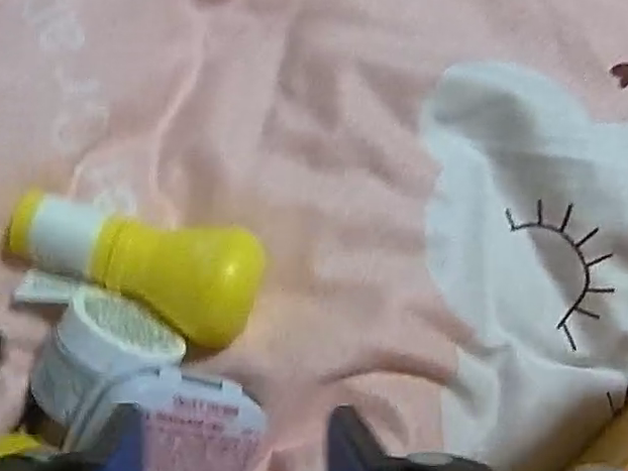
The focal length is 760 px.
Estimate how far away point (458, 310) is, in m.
0.252
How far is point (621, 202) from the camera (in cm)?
25.9
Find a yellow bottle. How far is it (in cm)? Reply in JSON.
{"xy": [198, 280], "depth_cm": 22.9}
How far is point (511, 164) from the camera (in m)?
0.273
